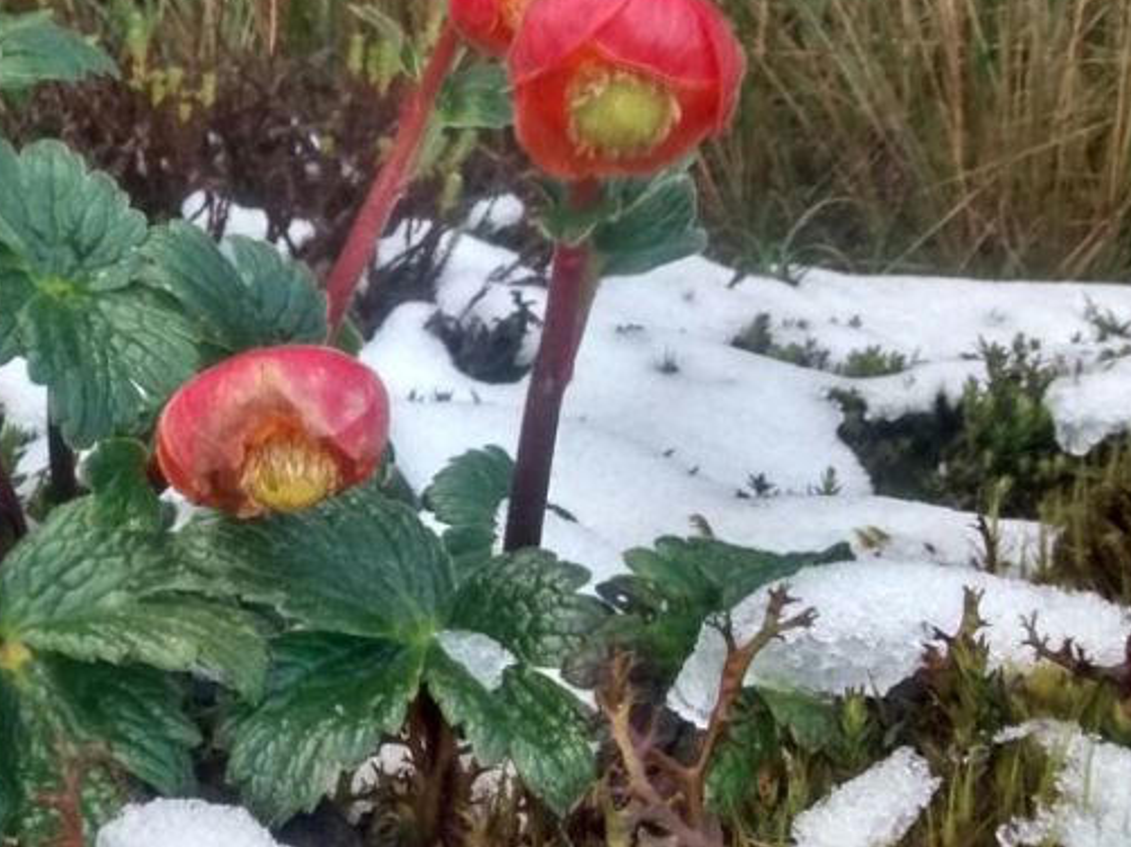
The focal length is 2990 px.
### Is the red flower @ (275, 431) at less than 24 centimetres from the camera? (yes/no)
No

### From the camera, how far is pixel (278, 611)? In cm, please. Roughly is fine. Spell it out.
Sixty-five centimetres

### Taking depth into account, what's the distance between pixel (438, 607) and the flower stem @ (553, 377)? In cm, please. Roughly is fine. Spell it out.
Six centimetres

